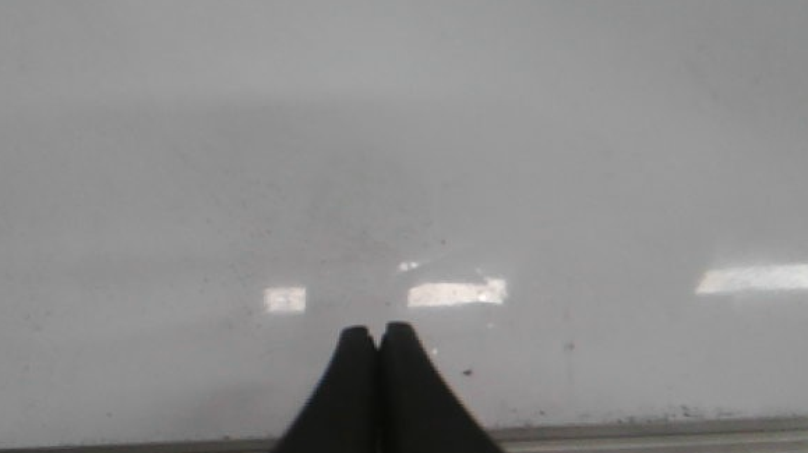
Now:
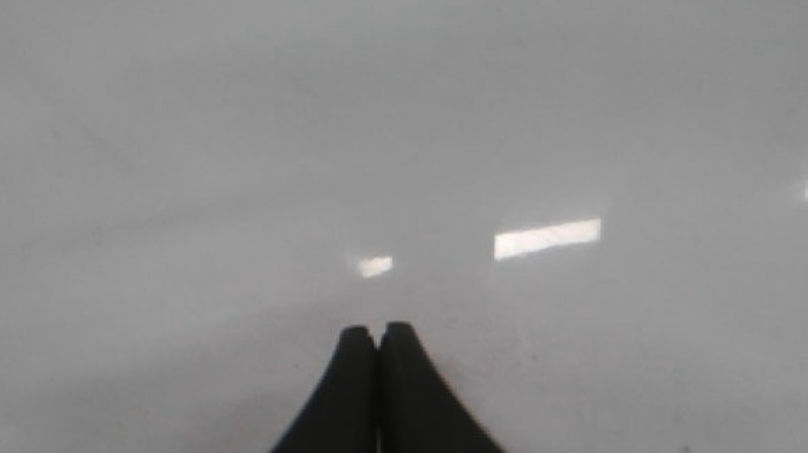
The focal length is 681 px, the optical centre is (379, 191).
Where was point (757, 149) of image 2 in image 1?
[671, 89]
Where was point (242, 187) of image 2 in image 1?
[184, 43]
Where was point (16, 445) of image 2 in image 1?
out of view
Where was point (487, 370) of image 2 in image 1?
[396, 258]
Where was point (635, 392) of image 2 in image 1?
[531, 296]
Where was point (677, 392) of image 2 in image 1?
[569, 300]
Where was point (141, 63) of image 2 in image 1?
out of view
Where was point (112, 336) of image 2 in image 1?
[20, 171]
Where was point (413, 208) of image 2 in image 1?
[351, 92]
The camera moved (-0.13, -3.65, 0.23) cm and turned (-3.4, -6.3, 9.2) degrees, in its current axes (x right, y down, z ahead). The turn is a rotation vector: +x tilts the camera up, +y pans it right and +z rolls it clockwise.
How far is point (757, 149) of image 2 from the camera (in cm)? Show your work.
Match in image 1: (671, 89)
Lens distortion: small
Corrected for the turn = (671, 89) rotated by (3.4, 6.3, -9.2) degrees = (743, -14)
Shift in y = -14 - 149 = -163 px
Pixels from centre = -14 - 191 = -205 px
Depth = (focal length · move down - pixels from centre · move ahead) / shift = (681 · (-3.65) - (-205) · 0.23) / (-163) = (-2485.65 - (-47.15)) / (-163) = -2438.5 / (-163) = 15.0 cm
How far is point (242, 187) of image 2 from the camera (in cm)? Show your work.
Match in image 1: (184, 43)
Lens distortion: small
Corrected for the turn = (184, 43) rotated by (3.4, 6.3, -9.2) degrees = (237, 32)
Shift in y = 32 - 187 = -155 px
Pixels from centre = 32 - 191 = -159 px
Depth = (focal length · move down - pixels from centre · move ahead) / shift = (681 · (-3.65) - (-159) · 0.23) / (-155) = (-2485.65 - (-36.57)) / (-155) = -2449.08 / (-155) = 15.8 cm
